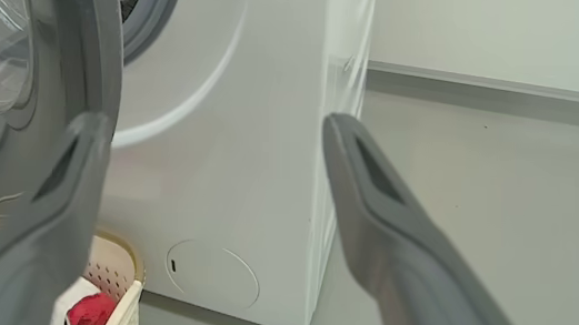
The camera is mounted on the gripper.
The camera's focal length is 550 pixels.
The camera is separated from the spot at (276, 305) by 602 mm.
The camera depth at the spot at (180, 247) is 588 mm.
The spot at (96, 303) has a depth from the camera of 530 mm.
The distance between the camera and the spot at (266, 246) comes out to 560 mm.
